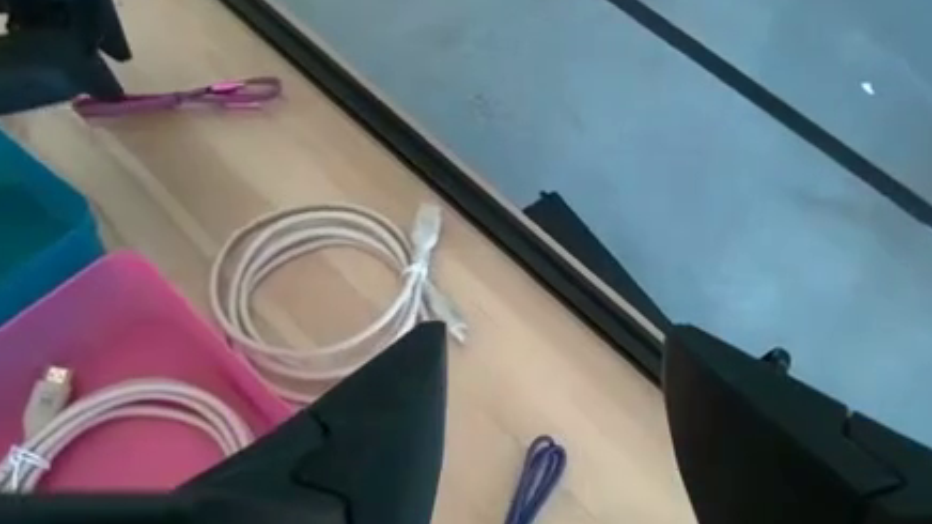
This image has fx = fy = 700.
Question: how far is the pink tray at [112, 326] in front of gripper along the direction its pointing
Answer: Something like 30.1cm.

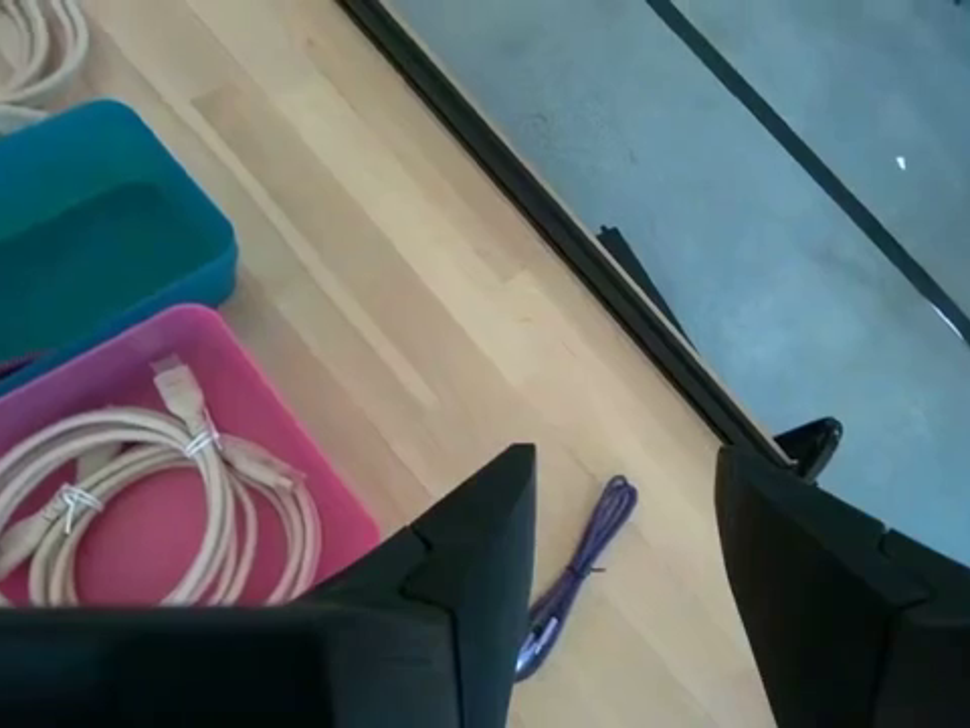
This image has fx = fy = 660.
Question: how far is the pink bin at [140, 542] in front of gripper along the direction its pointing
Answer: Something like 21.9cm.

